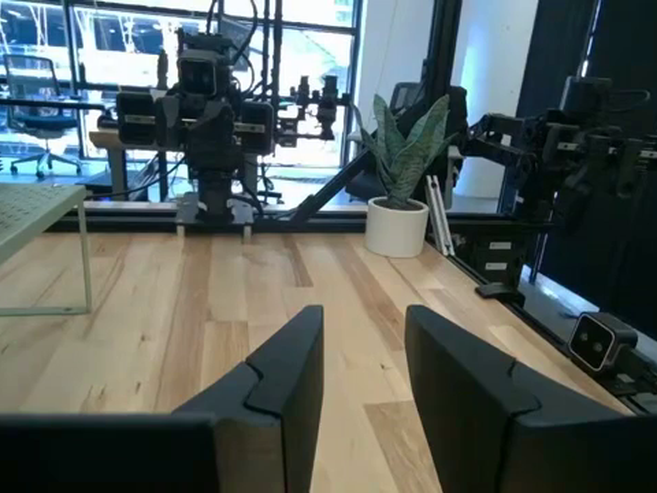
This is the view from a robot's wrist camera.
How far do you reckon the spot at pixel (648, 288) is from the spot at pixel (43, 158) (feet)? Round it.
Roughly 15 feet in a straight line.
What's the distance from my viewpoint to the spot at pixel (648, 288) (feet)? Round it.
Approximately 7 feet.
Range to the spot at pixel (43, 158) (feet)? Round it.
It's about 13 feet away.
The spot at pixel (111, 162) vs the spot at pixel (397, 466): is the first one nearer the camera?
nope
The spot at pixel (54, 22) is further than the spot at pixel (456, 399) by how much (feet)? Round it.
12 feet more distance.
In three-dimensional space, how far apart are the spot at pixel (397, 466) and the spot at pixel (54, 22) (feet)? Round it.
It's about 15 feet.
